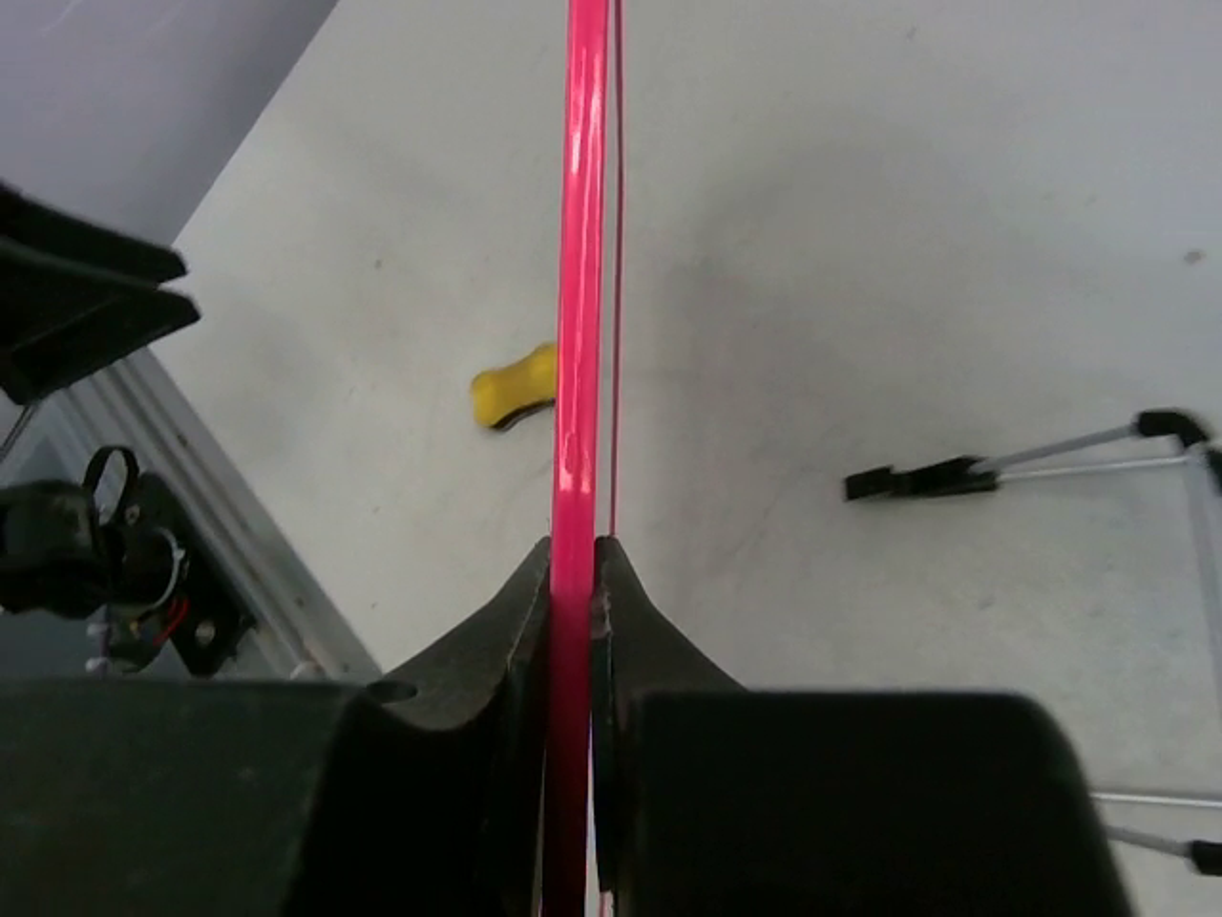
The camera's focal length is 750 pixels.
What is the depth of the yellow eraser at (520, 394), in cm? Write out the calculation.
Real span ≈ 3.6 cm
Endpoints: (507, 365), (529, 413)
Span in pixels = √((529 - 507)² + (413 - 365)²) = 53 px
Distance = focal length × real span / span in pixels = 750 × 3.6 / 53 = 50.9 cm
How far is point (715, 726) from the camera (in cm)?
3.7
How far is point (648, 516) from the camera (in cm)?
45.4
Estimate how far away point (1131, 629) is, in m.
0.341
